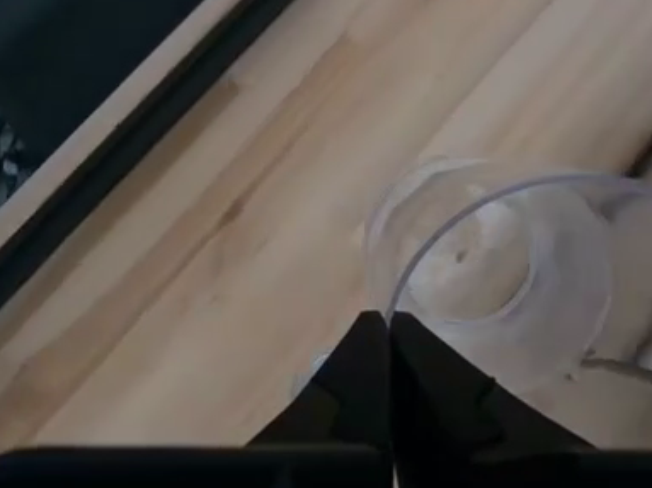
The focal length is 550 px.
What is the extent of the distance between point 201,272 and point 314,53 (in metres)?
0.162

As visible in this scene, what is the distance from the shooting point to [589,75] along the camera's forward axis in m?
0.392

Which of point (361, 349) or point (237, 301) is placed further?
point (237, 301)

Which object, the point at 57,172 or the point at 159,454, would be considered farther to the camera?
the point at 57,172

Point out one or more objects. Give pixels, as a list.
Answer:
- clear cup (559, 301)

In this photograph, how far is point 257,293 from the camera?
35.8 cm

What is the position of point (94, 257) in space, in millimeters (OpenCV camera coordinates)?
(-144, 9, 346)

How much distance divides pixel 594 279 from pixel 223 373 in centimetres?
23.7

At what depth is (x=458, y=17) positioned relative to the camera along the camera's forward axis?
0.381 metres

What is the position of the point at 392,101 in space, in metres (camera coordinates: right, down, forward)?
(0.045, -0.097, 0.373)

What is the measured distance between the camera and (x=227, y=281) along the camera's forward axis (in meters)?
0.356

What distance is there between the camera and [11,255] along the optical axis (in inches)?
12.82

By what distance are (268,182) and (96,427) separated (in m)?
0.187

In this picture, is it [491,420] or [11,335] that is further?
[11,335]

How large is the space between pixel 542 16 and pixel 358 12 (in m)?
0.134

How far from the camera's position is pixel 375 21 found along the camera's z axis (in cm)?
37.3

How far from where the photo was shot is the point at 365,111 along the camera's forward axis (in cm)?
37.1

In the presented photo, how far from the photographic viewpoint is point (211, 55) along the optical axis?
1.122 ft
